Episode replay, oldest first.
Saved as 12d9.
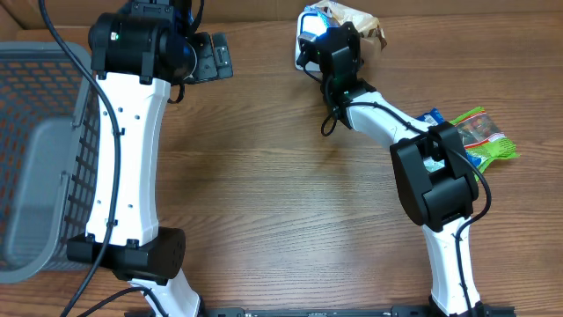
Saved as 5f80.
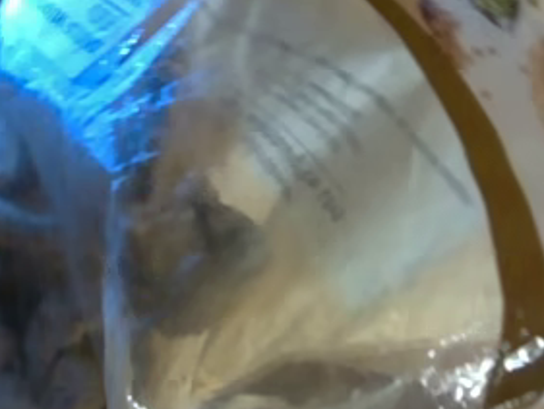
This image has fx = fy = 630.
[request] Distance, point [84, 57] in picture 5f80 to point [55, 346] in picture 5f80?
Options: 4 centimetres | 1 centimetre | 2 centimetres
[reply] 4 centimetres
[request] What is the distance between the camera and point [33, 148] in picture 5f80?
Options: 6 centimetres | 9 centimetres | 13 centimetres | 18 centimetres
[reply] 9 centimetres
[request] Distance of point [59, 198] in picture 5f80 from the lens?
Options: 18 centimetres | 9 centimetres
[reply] 9 centimetres
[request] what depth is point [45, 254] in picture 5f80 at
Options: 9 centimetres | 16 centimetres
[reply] 9 centimetres
